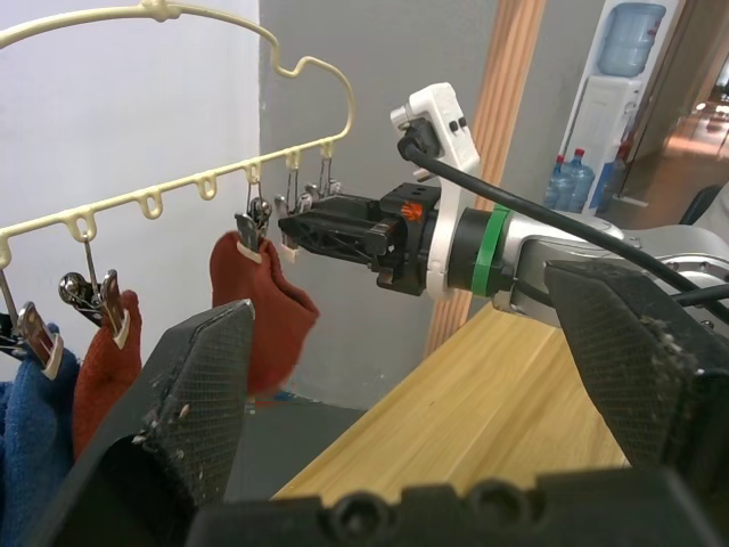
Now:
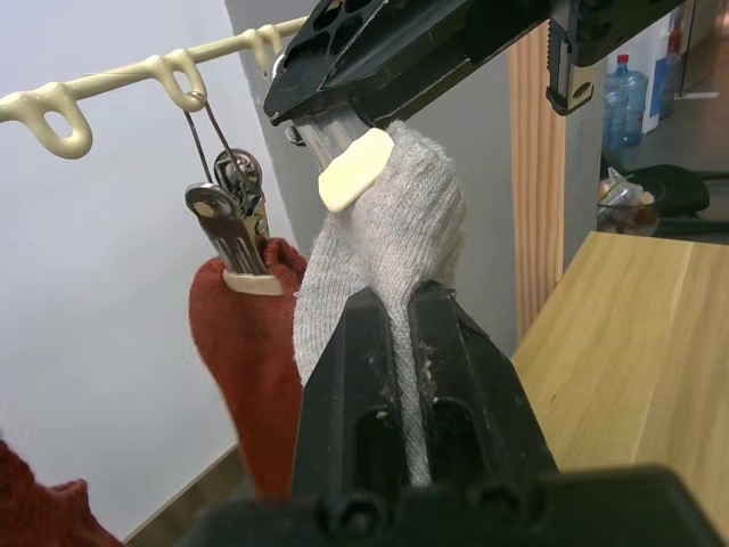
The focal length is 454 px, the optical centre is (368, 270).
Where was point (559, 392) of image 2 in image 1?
[436, 400]
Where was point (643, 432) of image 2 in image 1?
[479, 435]
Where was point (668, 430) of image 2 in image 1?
[495, 437]
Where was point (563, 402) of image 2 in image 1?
[436, 406]
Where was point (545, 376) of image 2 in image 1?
[430, 387]
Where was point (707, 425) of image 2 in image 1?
[519, 439]
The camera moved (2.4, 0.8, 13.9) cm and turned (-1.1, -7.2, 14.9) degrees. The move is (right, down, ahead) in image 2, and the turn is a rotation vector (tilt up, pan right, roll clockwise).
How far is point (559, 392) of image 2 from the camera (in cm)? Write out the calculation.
In image 1: (436, 400)
Lens distortion: small
With the camera's turn undone = (436, 400) rotated by (1.1, 7.2, -14.9) degrees = (526, 365)
Shift in x = 526 − 559 = -33 px
Pixels from centre = 526 − 368 = 158 px
Depth = (focal length × move right − pixels from centre × move ahead) ÷ shift = (454 × 2.4 − 158 × 13.9) ÷ (-33) = (1089.6 − 2196.2) ÷ (-33) = -1106.6 ÷ (-33) = 33.5 cm
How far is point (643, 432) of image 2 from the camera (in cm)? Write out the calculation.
In image 1: (479, 435)
Lens distortion: small
With the camera's turn undone = (479, 435) rotated by (1.1, 7.2, -14.9) degrees = (580, 390)
Shift in x = 580 − 643 = -63 px
Pixels from centre = 580 − 368 = 212 px
Depth = (focal length × move right − pixels from centre × move ahead) ÷ shift = (454 × 2.4 − 212 × 13.9) ÷ (-63) = (1089.6 − 2946.8) ÷ (-63) = -1857.2 ÷ (-63) = 29.5 cm
